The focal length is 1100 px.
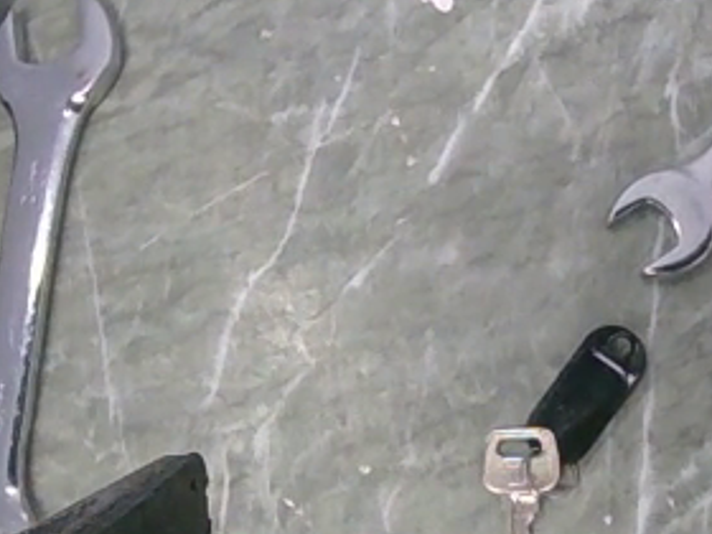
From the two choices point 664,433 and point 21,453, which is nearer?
point 664,433

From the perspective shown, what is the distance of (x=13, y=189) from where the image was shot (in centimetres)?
41.0

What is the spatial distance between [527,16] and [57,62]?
17.0 cm

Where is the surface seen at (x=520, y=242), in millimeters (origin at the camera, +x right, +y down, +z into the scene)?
(55, -8, 359)

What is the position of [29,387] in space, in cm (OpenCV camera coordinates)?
(-10.8, 4.2, 39.0)

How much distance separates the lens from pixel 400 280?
1.202 ft

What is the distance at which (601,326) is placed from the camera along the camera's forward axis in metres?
0.34

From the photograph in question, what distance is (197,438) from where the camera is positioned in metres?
0.37

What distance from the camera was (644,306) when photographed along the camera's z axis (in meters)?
0.34

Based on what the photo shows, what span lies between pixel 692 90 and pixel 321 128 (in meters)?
0.13

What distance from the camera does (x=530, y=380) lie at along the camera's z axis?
1.129ft

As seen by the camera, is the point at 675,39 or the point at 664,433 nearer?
the point at 664,433

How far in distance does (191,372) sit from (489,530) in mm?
113

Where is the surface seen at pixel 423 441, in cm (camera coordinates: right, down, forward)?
(2.2, 5.6, 34.8)

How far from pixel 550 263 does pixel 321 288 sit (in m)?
0.08

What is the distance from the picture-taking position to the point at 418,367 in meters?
0.36

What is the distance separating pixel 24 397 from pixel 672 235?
0.22 meters

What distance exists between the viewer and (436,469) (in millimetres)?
344

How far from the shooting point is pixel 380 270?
1.212 feet
